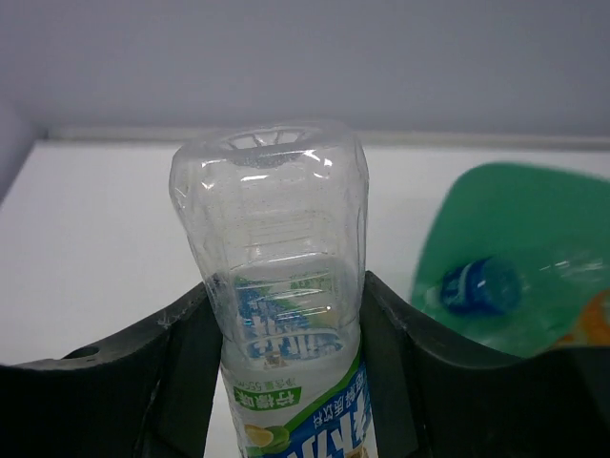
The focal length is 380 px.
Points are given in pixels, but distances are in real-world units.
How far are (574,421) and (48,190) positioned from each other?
0.839m

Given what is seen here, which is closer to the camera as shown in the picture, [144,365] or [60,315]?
[144,365]

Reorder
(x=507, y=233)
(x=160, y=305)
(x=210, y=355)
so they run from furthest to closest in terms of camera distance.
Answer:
(x=160, y=305) > (x=507, y=233) > (x=210, y=355)

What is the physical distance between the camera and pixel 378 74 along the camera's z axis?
1.893ft

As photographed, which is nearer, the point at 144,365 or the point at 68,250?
the point at 144,365

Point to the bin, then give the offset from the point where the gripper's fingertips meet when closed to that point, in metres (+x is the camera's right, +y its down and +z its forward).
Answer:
(519,215), offset (0.199, -0.034, 0.191)

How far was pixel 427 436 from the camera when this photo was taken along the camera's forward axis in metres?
0.068

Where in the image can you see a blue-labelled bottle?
[477,284]

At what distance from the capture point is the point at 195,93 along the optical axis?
679mm

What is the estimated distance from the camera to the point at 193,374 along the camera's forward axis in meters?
0.102

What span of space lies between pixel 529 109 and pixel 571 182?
0.356m

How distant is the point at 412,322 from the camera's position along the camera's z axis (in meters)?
0.092

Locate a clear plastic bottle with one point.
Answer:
[276,277]

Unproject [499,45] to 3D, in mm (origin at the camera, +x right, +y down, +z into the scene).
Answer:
(258, -249, 497)

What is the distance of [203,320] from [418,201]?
1.689 ft

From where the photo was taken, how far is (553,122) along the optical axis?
1.968 feet

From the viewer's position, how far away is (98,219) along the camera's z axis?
25.58 inches

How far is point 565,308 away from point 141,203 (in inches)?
25.22

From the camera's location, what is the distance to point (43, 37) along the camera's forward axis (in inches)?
24.36

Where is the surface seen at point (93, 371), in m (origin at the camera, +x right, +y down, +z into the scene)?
(-0.033, 0.021, 0.057)
